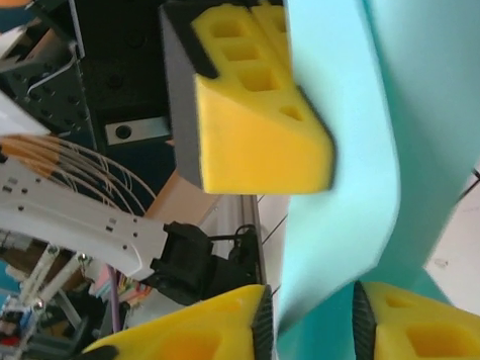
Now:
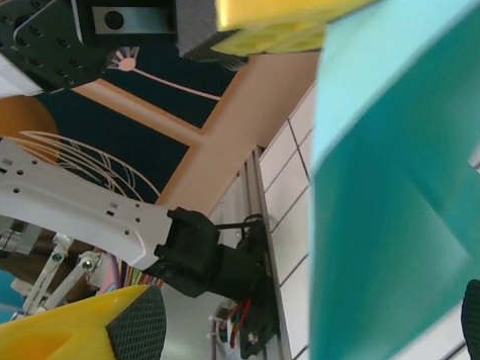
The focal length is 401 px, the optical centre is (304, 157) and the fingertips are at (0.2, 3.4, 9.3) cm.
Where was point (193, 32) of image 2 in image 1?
[186, 172]
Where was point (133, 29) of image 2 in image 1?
[139, 137]
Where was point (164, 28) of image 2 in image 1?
[164, 131]
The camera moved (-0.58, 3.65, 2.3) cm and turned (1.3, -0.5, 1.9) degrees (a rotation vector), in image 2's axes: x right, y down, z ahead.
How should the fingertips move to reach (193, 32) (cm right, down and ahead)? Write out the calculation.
Match in image 1: (186, 172)
Lens distortion: small
Without the rotation = (186, 172) rotated by (-1.3, 0.5, -1.9) degrees = (190, 185)
Shift in y = 185 − 32 = 153 px
Pixels from centre = 185 − 157 = 28 px
Depth = (focal length × move down − pixels from centre × move ahead) ÷ shift = (401 × 3.65 − 28 × 2.3) ÷ 153 = (1463.65 − 64.4) ÷ 153 = 1399.25 ÷ 153 = 9.1 cm
Right of the camera = (x − centre x) × depth ÷ focal length = (193 − 304) × 9.1 ÷ 401 = -2.5 cm
Down from the camera = (y − centre y) × depth ÷ focal length = (32 − 157) × 9.1 ÷ 401 = -2.8 cm
From the fingertips = (right, down, depth) − fingertips = (-2.5, -2.8, 9.1) − (0.2, 3.4, 9.3) = (-2.7, -6.2, -0.2) cm
Is that point where the fingertips would close? no
